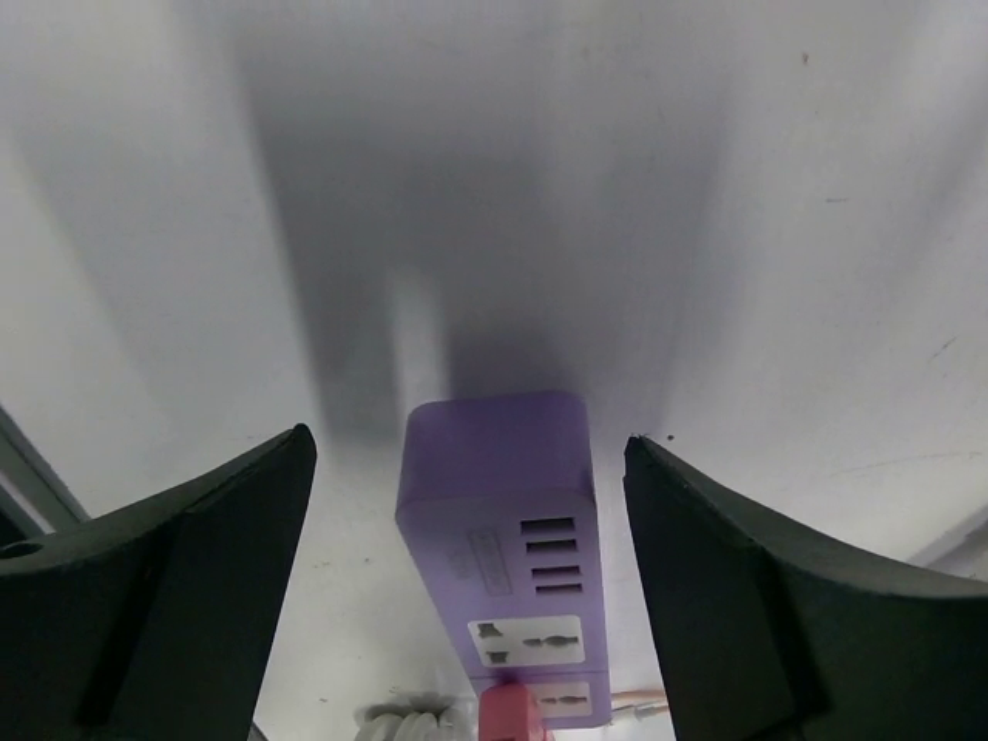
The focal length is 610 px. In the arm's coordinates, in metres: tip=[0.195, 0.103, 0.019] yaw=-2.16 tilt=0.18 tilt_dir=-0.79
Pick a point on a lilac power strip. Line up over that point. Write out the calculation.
Lilac power strip: pixel (496, 516)
Spot straight below the gripper: (467, 446)
Error right in the picture ≈ 0.007 m
Error up in the picture ≈ -0.004 m
Picture right, in the arm's axes = (cos(yaw), sin(yaw)) = (cos(-2.16), sin(-2.16)) = (-0.556, -0.831)
Picture up, in the arm's axes = (-sin(yaw), cos(yaw)) = (0.831, -0.556)
Move = error right × picture right + error up × picture up = 0.007 × (-0.556, -0.831) + (-0.004) × (0.831, -0.556) = (-0.007, -0.004) m
Goal = tip + move = (0.195, 0.103) + (-0.007, -0.004) = (0.188, 0.099) m
Length of the move = √((-0.007)² + (-0.004)²) = 0.008 m
Lined up before moving (within 0.02 m)? 0.008 < 0.02, so yes
